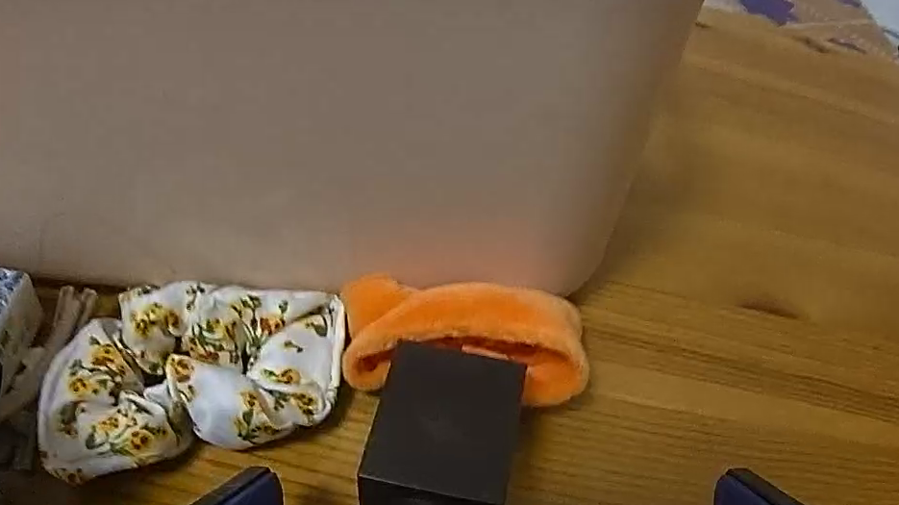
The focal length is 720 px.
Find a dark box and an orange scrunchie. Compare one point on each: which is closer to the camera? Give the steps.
Dark box: pixel (439, 447), depth ~ 15.2 cm
Orange scrunchie: pixel (464, 333), depth ~ 18.0 cm
Compare the depths: 15.2 < 18.0
Closer: dark box
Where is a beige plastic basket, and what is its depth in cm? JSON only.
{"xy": [224, 96], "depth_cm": 14.3}
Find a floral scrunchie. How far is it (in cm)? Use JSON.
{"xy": [196, 375], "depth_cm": 16.8}
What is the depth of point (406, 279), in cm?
19.4
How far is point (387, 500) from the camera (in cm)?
14.7
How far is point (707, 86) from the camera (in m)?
0.35
